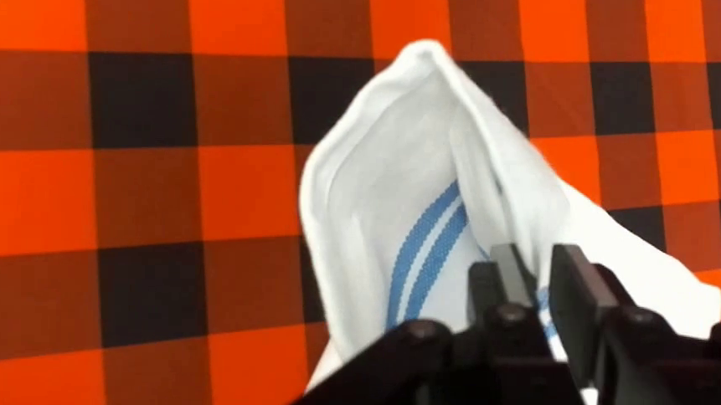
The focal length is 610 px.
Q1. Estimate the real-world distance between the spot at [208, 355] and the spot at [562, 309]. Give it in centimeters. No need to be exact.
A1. 16 centimeters

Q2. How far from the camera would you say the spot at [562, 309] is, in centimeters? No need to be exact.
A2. 16 centimeters

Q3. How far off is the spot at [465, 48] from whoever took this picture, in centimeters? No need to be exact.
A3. 30 centimeters

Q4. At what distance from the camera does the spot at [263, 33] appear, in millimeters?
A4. 280 millimeters

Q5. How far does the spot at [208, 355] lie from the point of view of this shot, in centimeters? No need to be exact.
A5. 26 centimeters

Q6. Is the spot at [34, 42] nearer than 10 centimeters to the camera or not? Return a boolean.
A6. false

